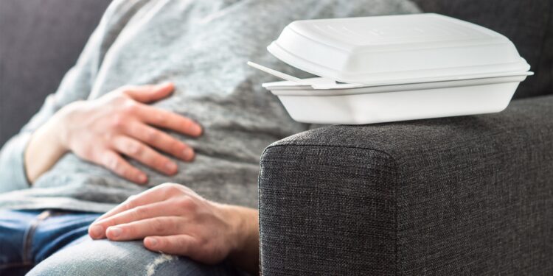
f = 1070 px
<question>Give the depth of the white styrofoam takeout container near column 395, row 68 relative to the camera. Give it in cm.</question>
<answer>Roughly 91.8 centimeters.</answer>
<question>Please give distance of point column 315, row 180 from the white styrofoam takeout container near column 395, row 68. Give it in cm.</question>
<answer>Roughly 12.2 centimeters.</answer>
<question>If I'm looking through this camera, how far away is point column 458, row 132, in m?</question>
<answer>Roughly 0.941 meters.</answer>
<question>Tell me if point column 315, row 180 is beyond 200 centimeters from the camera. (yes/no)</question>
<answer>No.</answer>
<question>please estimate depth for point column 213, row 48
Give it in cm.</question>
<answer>Roughly 128.0 centimeters.</answer>
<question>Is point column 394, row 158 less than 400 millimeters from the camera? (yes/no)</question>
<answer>No.</answer>
